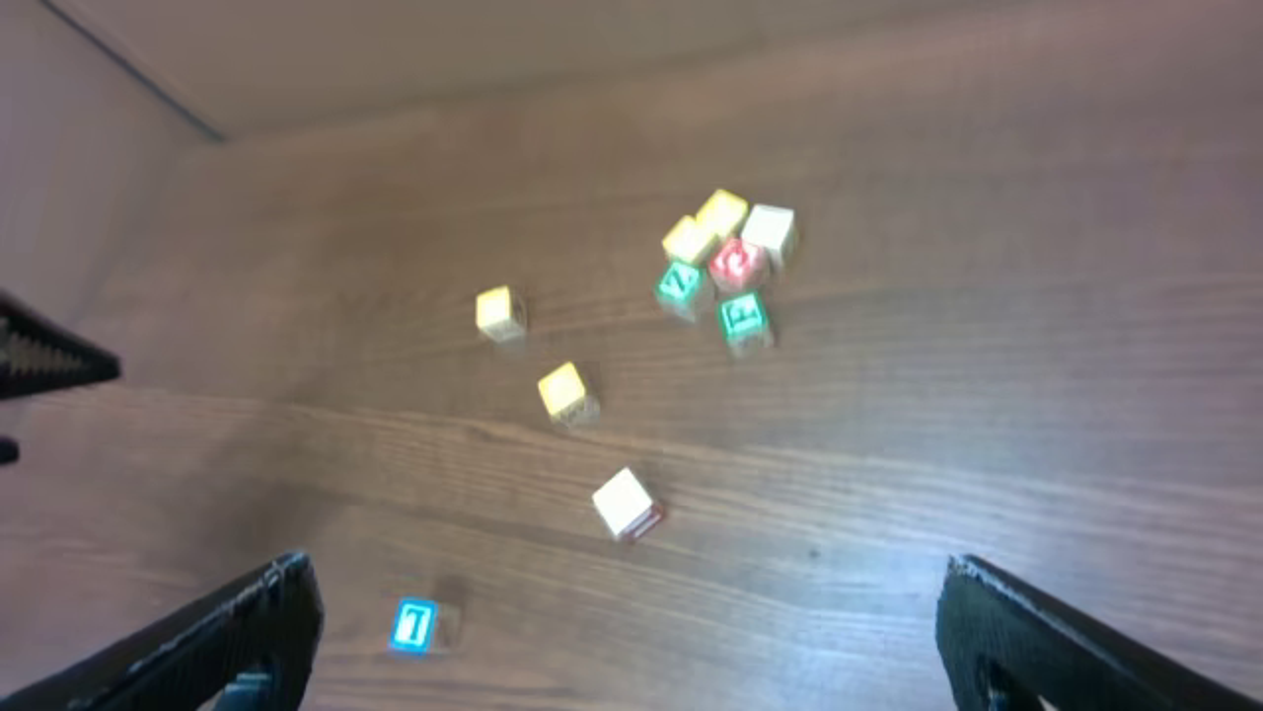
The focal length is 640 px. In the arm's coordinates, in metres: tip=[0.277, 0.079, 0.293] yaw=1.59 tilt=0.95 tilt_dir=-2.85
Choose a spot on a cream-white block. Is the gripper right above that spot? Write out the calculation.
Cream-white block: at (622, 502)
Going straight down, the gripper lands at: (827, 656)
Error right in the image ≈ -0.110 m
Error up in the image ≈ 0.088 m
Image right, in the arm's axes = (cos(yaw), sin(yaw)) = (cos(1.59), sin(1.59)) = (-0.019, 1.000)
Image up, in the arm's axes = (-sin(yaw), cos(yaw)) = (-1.000, -0.019)
Move = error right × image right + error up × image up = -0.110 × (-0.019, 1.000) + 0.088 × (-1.000, -0.019) = (-0.086, -0.112) m
New position = tip + move = (0.277, 0.079) + (-0.086, -0.112) = (0.191, -0.033) m
Distance to move = √((-0.086)² + (-0.112)²) = 0.141 m
Lined up (within 0.02 m)? 0.141 ≥ 0.02, so no
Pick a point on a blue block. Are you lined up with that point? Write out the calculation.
Blue block: at (413, 627)
Going straight down, the gripper lands at: (827, 656)
Error right in the image ≈ -0.258 m
Error up in the image ≈ 0.018 m
Image right, in the arm's axes = (cos(yaw), sin(yaw)) = (cos(1.59), sin(1.59)) = (-0.019, 1.000)
Image up, in the arm's axes = (-sin(yaw), cos(yaw)) = (-1.000, -0.019)
Move = error right × image right + error up × image up = -0.258 × (-0.019, 1.000) + 0.018 × (-1.000, -0.019) = (-0.013, -0.258) m
New position = tip + move = (0.277, 0.079) + (-0.013, -0.258) = (0.264, -0.179) m
Distance to move = √((-0.013)² + (-0.258)²) = 0.258 m
Lined up (within 0.02 m)? 0.258 ≥ 0.02, so no
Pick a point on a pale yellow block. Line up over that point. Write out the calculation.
Pale yellow block: at (567, 388)
Going straight down, the gripper lands at: (827, 656)
Error right in the image ≈ -0.154 m
Error up in the image ≈ 0.175 m
Image right, in the arm's axes = (cos(yaw), sin(yaw)) = (cos(1.59), sin(1.59)) = (-0.019, 1.000)
Image up, in the arm's axes = (-sin(yaw), cos(yaw)) = (-1.000, -0.019)
Move = error right × image right + error up × image up = -0.154 × (-0.019, 1.000) + 0.175 × (-1.000, -0.019) = (-0.172, -0.157) m
New position = tip + move = (0.277, 0.079) + (-0.172, -0.157) = (0.105, -0.078) m
Distance to move = √((-0.172)² + (-0.157)²) = 0.233 m
Already lined up (within 0.02 m)? 0.233 ≥ 0.02, so no
